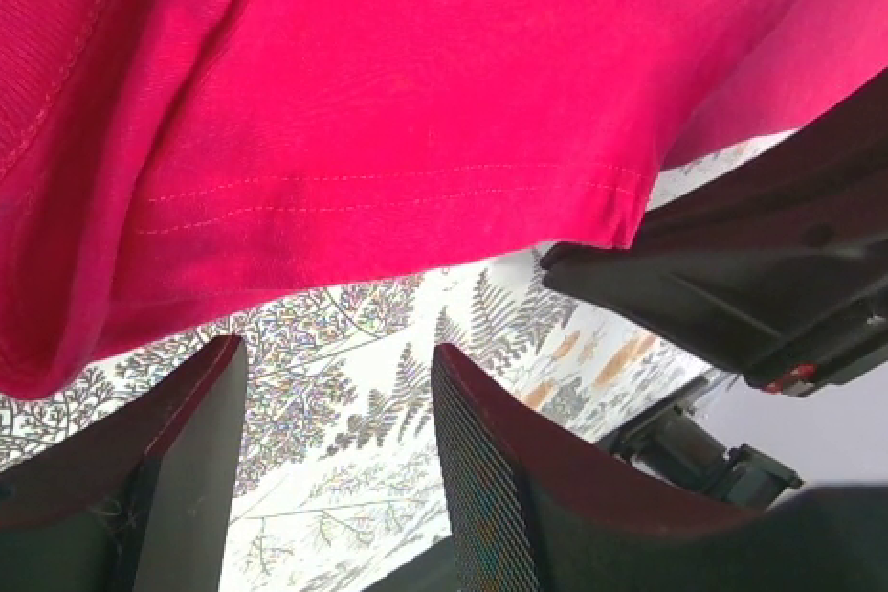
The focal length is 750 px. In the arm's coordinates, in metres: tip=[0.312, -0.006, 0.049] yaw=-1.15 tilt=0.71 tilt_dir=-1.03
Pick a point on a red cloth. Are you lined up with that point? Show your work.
Red cloth: pixel (266, 46)
Spot straight below the gripper: (275, 299)
Error right in the picture ~ 0.003 m
Error up in the picture ~ 0.058 m
Picture right, in the arm's axes = (cos(yaw), sin(yaw)) = (cos(-1.15), sin(-1.15)) = (0.408, -0.913)
Picture up, in the arm's axes = (-sin(yaw), cos(yaw)) = (0.913, 0.408)
Move = error right * picture right + error up * picture up = 0.003 * (0.408, -0.913) + 0.058 * (0.913, 0.408) = (0.054, 0.021) m
Goal = tip + move = (0.312, -0.006) + (0.054, 0.021) = (0.366, 0.015) m
Length of the move = sqrt(0.054**2 + 0.021**2) = 0.058 m
Lined up (within 0.02 m)? 0.058 >= 0.02, so no
